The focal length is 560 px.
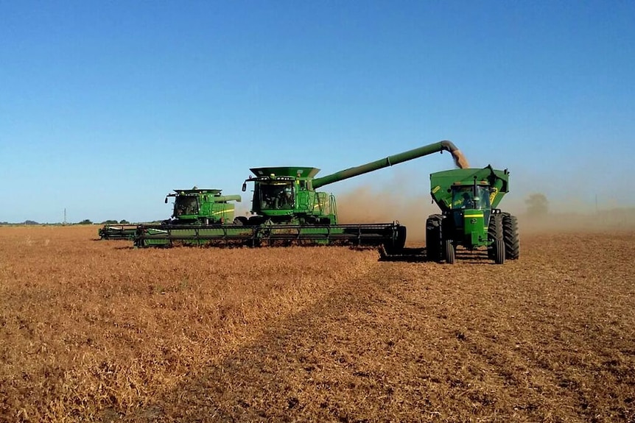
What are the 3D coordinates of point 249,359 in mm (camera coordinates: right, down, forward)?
(-747, 1624, 6129)

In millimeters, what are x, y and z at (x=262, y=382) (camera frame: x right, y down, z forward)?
(-521, 1628, 5301)

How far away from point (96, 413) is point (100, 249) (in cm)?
1762

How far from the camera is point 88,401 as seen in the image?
15.1 ft

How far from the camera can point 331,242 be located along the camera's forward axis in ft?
62.6

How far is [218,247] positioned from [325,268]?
8132 mm

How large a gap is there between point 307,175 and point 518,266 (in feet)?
35.4

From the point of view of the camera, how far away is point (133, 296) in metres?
9.38

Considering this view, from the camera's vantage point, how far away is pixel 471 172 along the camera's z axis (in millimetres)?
18766

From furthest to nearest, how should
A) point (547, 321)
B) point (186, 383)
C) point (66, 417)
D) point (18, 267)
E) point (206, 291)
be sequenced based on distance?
point (18, 267) → point (206, 291) → point (547, 321) → point (186, 383) → point (66, 417)

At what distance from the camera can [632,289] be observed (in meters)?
10.7

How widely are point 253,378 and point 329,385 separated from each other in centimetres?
79

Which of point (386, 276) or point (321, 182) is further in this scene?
point (321, 182)

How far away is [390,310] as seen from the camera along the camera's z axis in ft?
28.5

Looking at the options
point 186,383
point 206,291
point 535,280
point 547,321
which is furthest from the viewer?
point 535,280

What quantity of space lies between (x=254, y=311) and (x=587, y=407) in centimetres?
473

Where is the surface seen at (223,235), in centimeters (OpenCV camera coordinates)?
(-342, 86, 2033)

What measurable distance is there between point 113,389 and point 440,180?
15.2m

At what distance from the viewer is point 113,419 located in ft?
14.6

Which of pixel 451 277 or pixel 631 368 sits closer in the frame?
pixel 631 368

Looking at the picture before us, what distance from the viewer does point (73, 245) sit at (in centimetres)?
2448

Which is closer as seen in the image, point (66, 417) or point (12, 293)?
point (66, 417)

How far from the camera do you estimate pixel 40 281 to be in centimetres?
1152
